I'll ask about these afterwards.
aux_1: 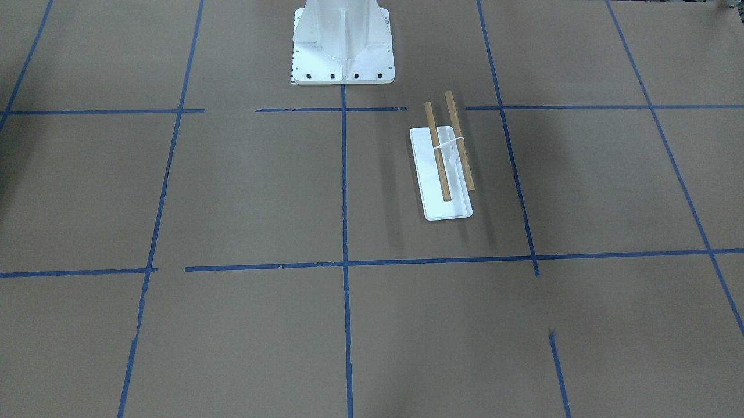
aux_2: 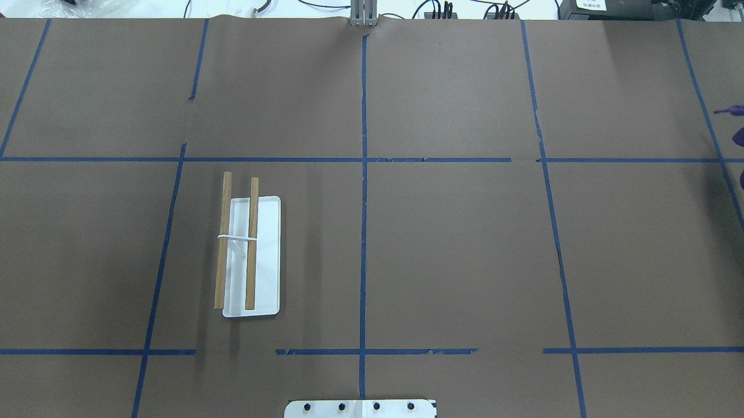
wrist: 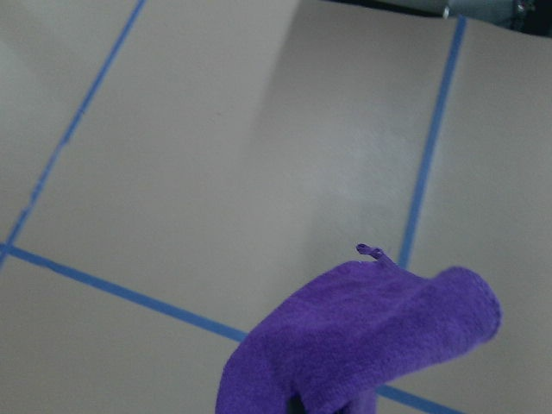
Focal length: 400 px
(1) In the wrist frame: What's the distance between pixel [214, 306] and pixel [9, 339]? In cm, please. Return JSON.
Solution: {"result_cm": 20.8}
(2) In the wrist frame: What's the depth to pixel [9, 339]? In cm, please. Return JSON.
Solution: {"result_cm": 39.0}
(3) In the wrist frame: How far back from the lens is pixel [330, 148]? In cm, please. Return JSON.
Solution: {"result_cm": 41.5}
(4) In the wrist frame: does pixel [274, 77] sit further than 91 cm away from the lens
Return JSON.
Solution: {"result": false}
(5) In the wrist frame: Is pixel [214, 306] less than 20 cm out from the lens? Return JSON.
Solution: {"result": false}
